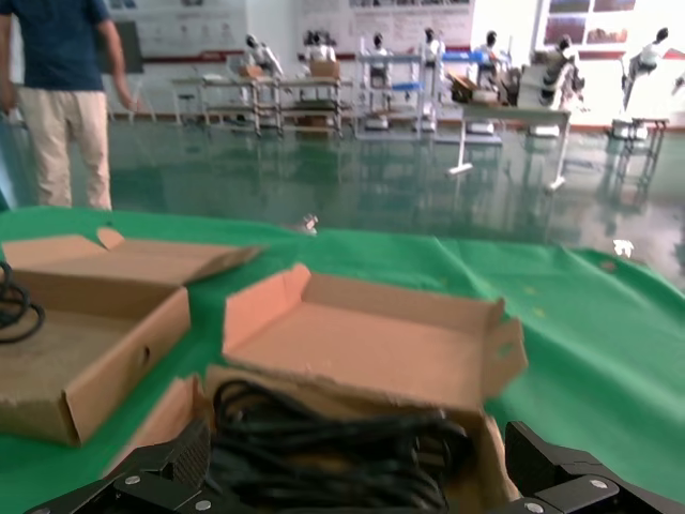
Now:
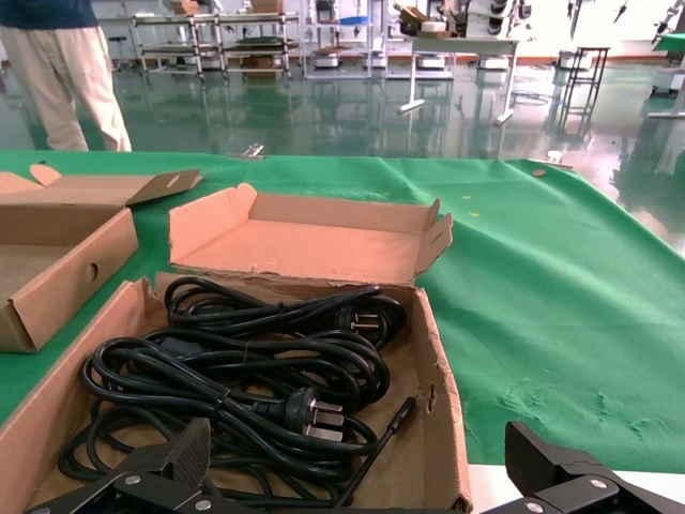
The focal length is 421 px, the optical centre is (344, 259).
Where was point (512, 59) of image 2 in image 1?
[564, 129]
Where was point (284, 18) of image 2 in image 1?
[339, 83]
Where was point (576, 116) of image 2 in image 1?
[631, 186]
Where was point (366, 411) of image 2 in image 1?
out of view
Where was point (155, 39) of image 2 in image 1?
[220, 98]
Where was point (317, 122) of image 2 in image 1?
[364, 180]
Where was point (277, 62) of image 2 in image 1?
[330, 122]
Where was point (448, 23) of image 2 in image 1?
[500, 92]
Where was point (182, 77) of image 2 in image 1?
[240, 133]
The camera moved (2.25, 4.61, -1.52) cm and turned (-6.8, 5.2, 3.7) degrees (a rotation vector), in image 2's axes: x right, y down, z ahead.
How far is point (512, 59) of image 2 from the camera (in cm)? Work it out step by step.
Match in image 1: (564, 129)
Lens distortion: small
Corrected for the turn = (564, 129) rotated by (6.8, -5.2, -3.7) degrees = (516, 66)
Parallax in y = 66 - 59 = 7 px, too small to triangulate
Depth ~ 249.4 cm
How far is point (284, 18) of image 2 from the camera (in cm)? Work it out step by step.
Match in image 1: (339, 83)
Lens distortion: small
Corrected for the turn = (339, 83) rotated by (6.8, -5.2, -3.7) degrees = (285, 22)
Parallax in y = 22 - 18 = 4 px, too small to triangulate
Depth ~ 372.1 cm
